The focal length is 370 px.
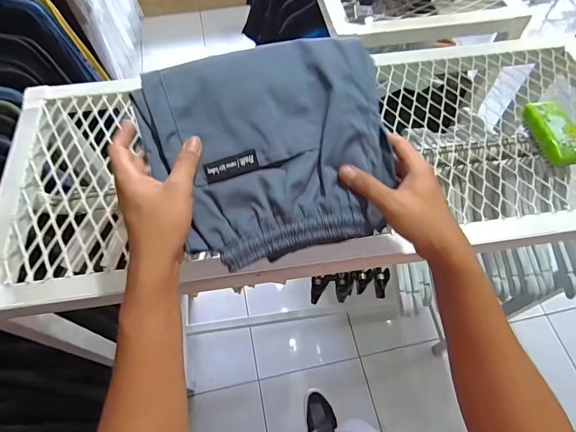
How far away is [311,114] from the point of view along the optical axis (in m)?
0.408

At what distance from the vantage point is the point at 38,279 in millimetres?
475

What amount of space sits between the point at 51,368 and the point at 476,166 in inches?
33.82

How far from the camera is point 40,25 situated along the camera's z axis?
44.28 inches

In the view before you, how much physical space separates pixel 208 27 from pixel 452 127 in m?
2.314

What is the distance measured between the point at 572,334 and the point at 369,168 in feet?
5.517

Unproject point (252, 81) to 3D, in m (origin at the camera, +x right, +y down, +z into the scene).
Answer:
(-0.038, -0.142, 0.392)

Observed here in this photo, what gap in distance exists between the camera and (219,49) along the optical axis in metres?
2.503

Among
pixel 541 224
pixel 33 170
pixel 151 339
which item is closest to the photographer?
pixel 151 339

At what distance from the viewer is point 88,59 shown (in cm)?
133.0

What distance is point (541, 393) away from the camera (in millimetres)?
352

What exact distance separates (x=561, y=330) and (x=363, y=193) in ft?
5.378

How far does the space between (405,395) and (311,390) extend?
0.336m

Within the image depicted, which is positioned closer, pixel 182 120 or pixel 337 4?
pixel 182 120

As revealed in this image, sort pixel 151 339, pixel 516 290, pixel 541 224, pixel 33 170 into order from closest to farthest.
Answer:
pixel 151 339, pixel 541 224, pixel 33 170, pixel 516 290

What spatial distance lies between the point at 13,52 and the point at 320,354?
139.9cm

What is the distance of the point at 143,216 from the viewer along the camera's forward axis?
32.8 centimetres

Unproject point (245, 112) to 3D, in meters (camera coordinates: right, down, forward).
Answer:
(-0.045, -0.109, 0.394)

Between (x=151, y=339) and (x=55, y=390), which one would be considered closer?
(x=151, y=339)

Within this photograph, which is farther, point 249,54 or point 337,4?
point 337,4

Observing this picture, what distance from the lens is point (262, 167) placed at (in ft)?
1.290

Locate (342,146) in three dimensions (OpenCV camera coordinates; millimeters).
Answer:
(58, -74, 394)

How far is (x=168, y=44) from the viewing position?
8.043ft
